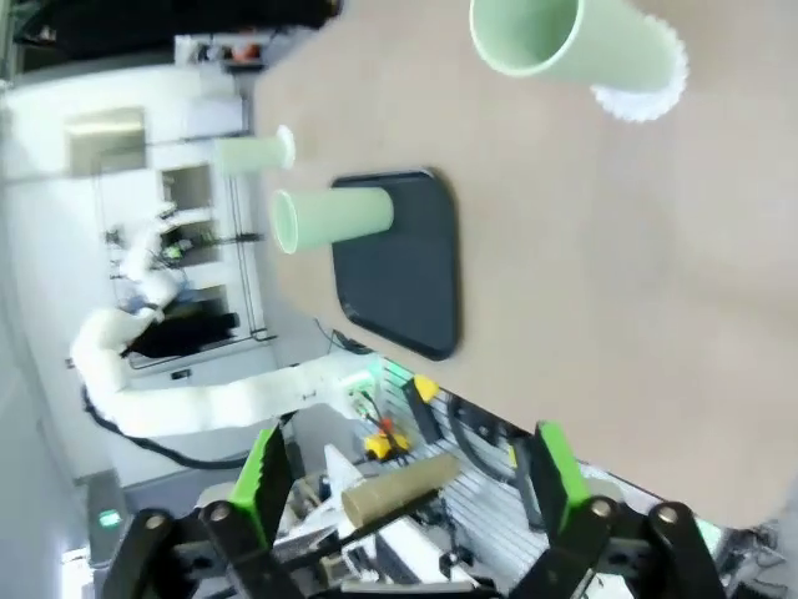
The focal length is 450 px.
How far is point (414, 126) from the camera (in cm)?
56.8
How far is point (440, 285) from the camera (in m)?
0.598
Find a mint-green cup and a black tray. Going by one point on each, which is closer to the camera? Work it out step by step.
Mint-green cup: pixel (314, 219), depth ~ 57.4 cm
Black tray: pixel (397, 275), depth ~ 68.0 cm
Comparison: 57.4 < 68.0
Answer: mint-green cup
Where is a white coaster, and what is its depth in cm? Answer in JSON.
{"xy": [630, 106], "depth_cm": 32.4}
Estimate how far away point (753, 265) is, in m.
0.269
